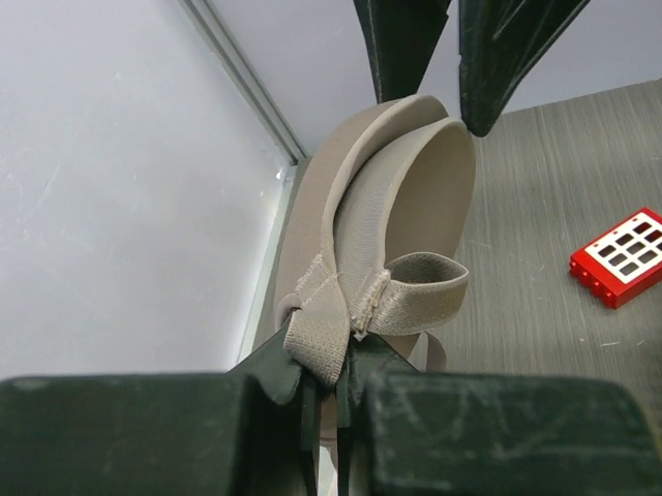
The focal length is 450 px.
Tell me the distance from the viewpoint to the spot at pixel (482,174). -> 63.6 cm
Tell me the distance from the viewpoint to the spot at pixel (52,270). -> 42.3 cm
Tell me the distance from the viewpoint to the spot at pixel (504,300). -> 51.7 cm
